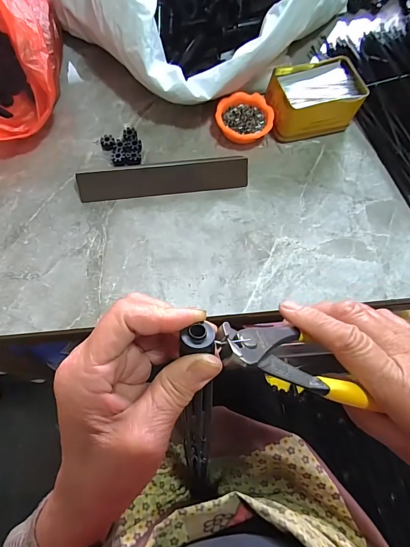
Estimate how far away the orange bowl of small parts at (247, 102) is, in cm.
46.8
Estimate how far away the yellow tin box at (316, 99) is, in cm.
46.8
